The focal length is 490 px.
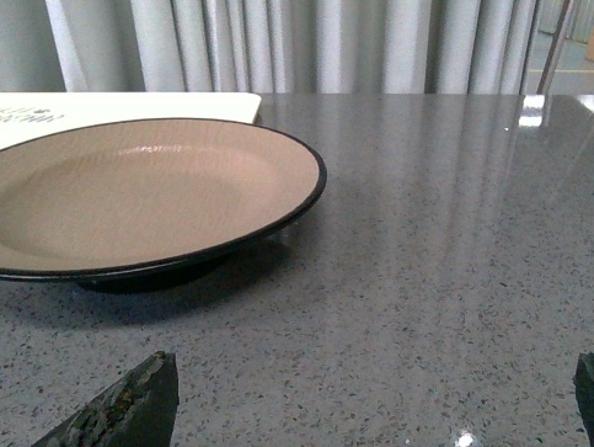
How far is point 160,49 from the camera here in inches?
26.70

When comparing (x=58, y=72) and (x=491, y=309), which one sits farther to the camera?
(x=58, y=72)

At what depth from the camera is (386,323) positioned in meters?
0.245

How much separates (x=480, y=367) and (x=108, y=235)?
22.0 cm

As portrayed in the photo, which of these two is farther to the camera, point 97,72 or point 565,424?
point 97,72

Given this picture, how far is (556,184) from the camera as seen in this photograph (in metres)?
0.405

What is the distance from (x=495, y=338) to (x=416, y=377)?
50 millimetres

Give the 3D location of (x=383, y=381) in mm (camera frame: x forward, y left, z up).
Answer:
(209, -38, -69)

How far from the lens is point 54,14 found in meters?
0.663

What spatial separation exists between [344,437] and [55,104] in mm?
597

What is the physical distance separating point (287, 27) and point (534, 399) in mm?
593

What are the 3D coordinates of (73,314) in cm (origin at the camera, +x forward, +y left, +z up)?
(26.1, 11.7, -4.8)

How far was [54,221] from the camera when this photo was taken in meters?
0.308

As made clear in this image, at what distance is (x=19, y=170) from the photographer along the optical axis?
0.330 m

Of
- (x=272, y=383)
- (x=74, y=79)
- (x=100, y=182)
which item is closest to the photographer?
(x=272, y=383)

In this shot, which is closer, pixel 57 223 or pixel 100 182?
pixel 57 223

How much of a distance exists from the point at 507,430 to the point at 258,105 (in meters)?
0.487

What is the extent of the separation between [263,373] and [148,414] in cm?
13.6

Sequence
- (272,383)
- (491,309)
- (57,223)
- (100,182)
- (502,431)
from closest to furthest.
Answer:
(502,431) → (272,383) → (491,309) → (57,223) → (100,182)

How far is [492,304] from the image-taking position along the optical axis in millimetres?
256

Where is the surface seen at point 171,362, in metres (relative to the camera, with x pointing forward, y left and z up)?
(0.096, 0.025, -0.027)

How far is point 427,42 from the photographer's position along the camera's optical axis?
2.282 feet

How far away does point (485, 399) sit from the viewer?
0.645ft
